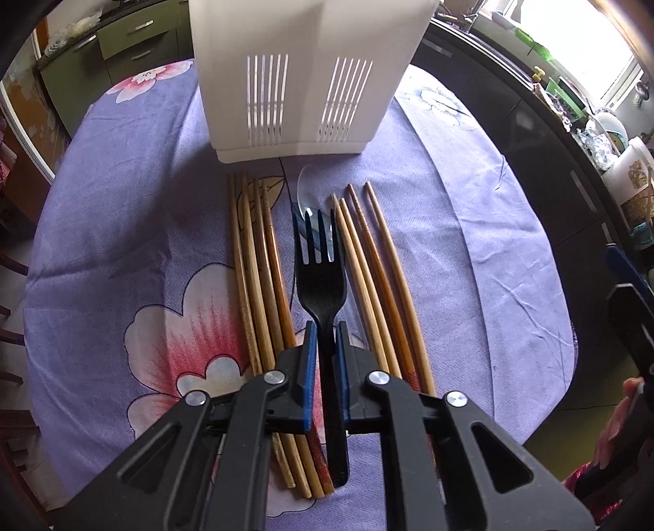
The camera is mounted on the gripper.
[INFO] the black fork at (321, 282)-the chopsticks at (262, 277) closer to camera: the black fork
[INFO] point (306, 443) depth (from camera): 12.3 cm
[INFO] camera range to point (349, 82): 13.1 cm
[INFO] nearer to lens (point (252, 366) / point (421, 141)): point (252, 366)
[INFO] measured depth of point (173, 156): 17.7 cm
